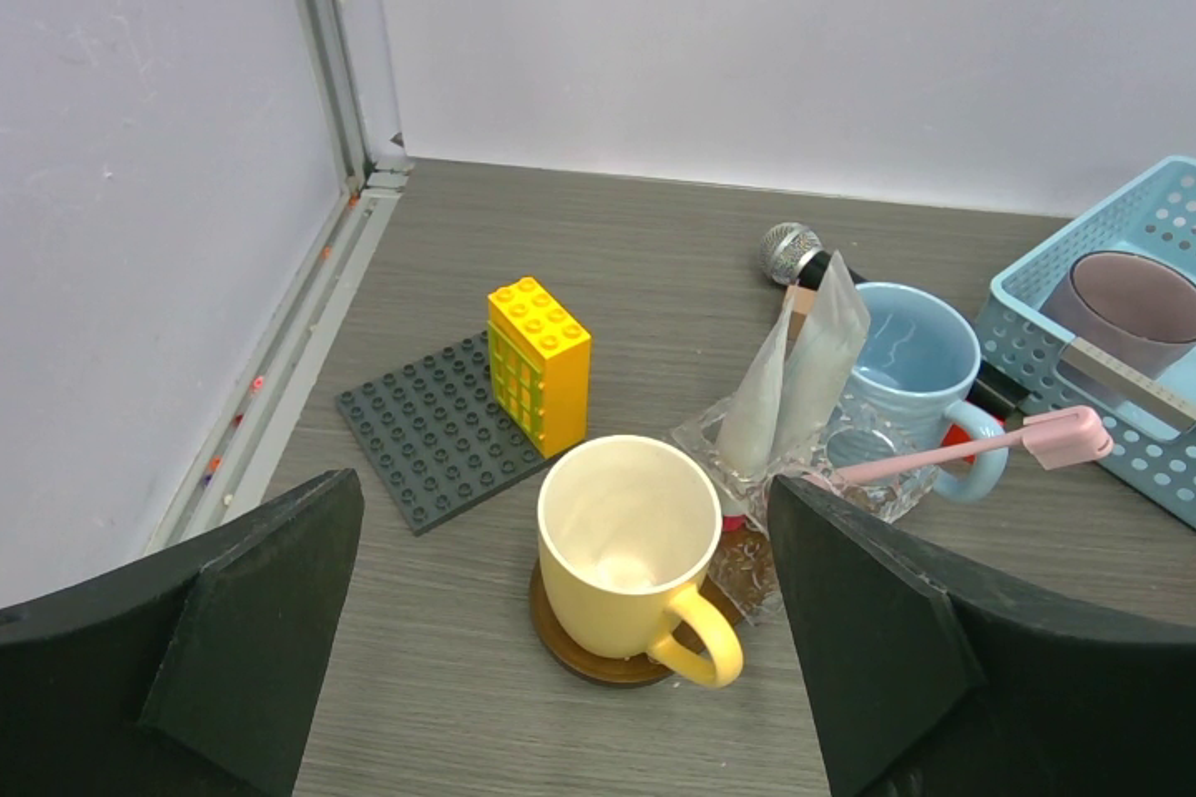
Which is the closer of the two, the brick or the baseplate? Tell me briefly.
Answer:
The brick, by the look of it.
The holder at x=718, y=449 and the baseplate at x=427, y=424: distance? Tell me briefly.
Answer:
Straight line: 21.4 centimeters.
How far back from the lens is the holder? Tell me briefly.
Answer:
Roughly 36.3 centimeters.
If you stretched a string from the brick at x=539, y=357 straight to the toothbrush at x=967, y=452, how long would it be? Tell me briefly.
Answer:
22.2 centimeters
